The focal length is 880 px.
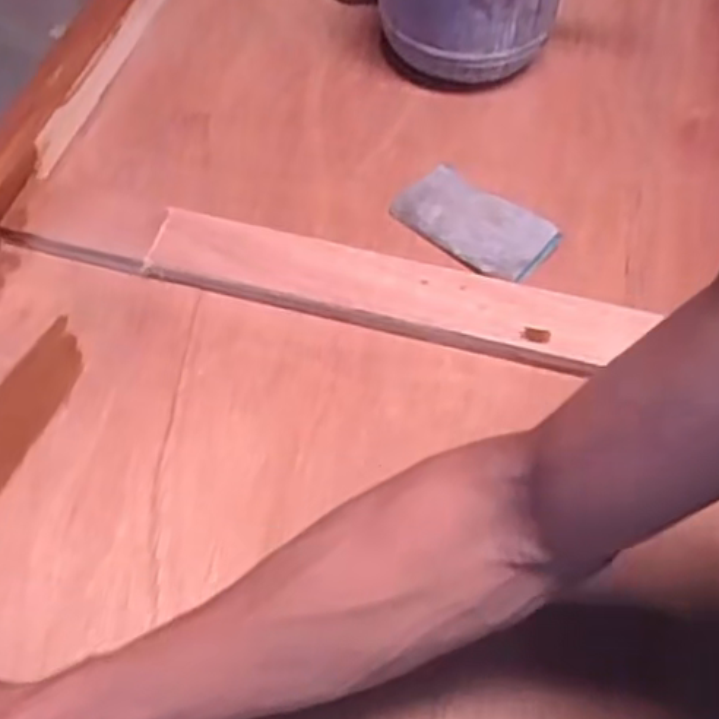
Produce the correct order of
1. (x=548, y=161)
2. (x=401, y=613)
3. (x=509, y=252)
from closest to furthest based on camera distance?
(x=401, y=613), (x=509, y=252), (x=548, y=161)

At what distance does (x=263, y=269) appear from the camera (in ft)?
2.002

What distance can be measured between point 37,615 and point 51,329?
19.4cm

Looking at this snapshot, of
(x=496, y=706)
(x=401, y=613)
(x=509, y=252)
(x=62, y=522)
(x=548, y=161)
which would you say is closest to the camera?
(x=401, y=613)

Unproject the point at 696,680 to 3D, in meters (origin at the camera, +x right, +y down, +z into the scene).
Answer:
(0.192, 0.183, 0.505)

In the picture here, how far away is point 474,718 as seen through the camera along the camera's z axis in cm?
47.6

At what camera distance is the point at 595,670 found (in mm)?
506

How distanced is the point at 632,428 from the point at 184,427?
34.3cm

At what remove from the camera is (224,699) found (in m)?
0.372

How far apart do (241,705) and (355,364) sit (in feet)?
0.877

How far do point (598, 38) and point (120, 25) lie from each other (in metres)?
0.421

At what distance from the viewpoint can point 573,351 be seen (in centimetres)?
58.1

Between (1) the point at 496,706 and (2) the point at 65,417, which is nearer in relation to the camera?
(1) the point at 496,706

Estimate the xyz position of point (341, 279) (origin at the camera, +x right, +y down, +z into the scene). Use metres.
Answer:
(-0.013, -0.055, 0.607)

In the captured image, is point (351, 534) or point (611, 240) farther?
point (611, 240)

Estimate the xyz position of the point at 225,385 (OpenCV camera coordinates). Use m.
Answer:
(-0.088, 0.017, 0.583)

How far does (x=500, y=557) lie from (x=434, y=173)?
383 mm

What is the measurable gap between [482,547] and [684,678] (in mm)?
220

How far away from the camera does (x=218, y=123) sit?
0.720 metres

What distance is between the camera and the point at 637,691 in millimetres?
504

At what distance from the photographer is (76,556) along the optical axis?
20.42 inches

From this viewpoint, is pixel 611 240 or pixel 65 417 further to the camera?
pixel 611 240

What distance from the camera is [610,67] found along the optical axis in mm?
765
